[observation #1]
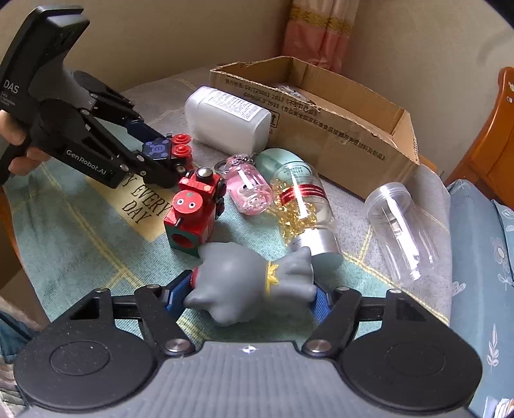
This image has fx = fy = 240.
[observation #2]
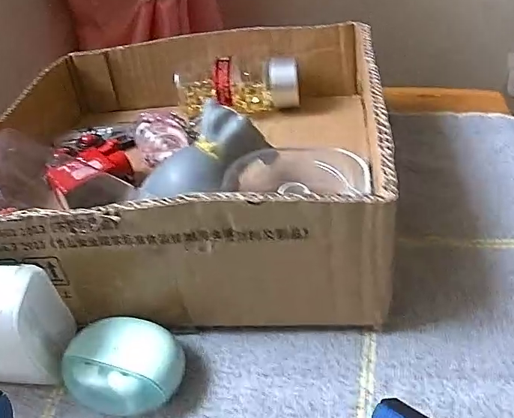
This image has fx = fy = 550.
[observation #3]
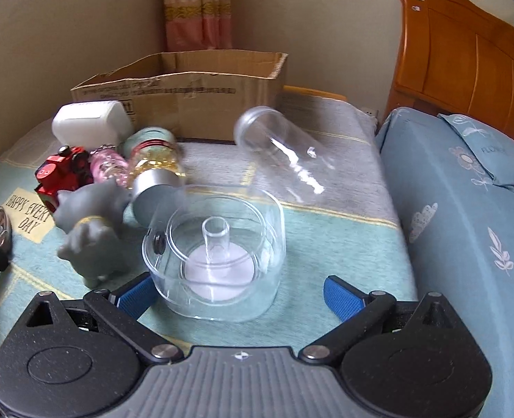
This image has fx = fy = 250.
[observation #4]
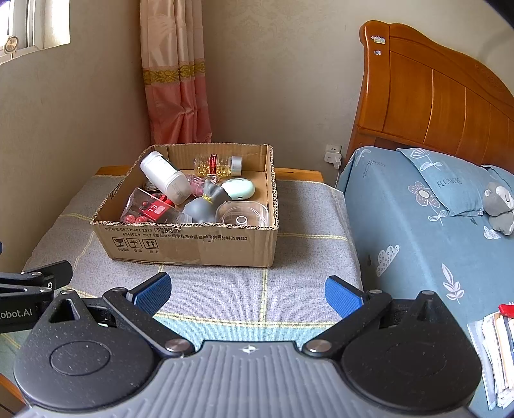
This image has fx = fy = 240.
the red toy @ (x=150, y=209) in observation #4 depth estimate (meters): 0.341
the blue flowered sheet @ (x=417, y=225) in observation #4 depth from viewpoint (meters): 0.573
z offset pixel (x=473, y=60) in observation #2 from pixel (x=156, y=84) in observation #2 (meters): 0.657
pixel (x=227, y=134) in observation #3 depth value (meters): 0.265
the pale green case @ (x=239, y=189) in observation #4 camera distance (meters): 0.404
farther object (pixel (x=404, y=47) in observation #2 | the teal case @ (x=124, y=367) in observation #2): pixel (x=404, y=47) in observation #2
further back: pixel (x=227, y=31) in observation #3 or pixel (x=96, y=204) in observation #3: pixel (x=227, y=31) in observation #3
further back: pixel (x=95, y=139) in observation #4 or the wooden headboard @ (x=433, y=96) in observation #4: wooden headboard @ (x=433, y=96) in observation #4
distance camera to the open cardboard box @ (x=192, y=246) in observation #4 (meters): 0.297
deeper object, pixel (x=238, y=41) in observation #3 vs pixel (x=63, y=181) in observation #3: pixel (x=238, y=41) in observation #3
